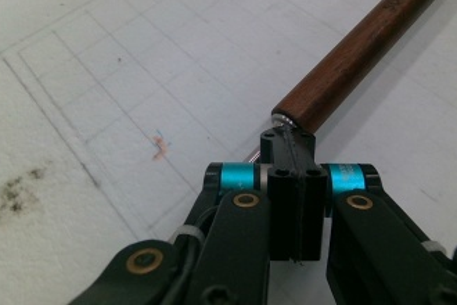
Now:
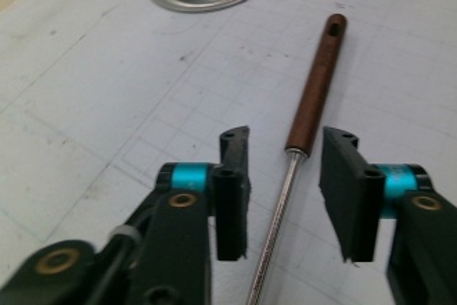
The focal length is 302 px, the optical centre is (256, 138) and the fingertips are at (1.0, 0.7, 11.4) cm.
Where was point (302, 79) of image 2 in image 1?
[307, 10]
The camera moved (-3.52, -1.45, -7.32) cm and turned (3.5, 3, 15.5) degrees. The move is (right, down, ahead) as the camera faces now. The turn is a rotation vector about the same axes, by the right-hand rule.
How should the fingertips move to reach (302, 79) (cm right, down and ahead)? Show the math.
Same point in image 1: (307, 10)
Lens distortion: small
Corrected for the turn = (307, 10) rotated by (-3.5, -3, -15.5) degrees = (258, 25)
Shift in y = 25 - 79 = -54 px
Pixels from centre = 25 - 138 = -113 px
Depth = (focal length · move down - pixels from centre · move ahead) / shift = (302 · (-1.45) - (-113) · (-7.32)) / (-54) = (-437.9 - 827.16) / (-54) = -1265.06 / (-54) = 23.4 cm
Right of the camera = (x - centre x) · depth / focal length = (302 - 256) · 23.4 / 302 = 3.6 cm
Down from the camera = (y - centre y) · depth / focal length = (79 - 138) · 23.4 / 302 = -4.6 cm
From the fingertips = (right, down, depth) - fingertips = (3.6, -4.6, 23.4) - (1.0, 0.7, 11.4) = (2.6, -5.3, 12.0) cm
Between the fingers? no
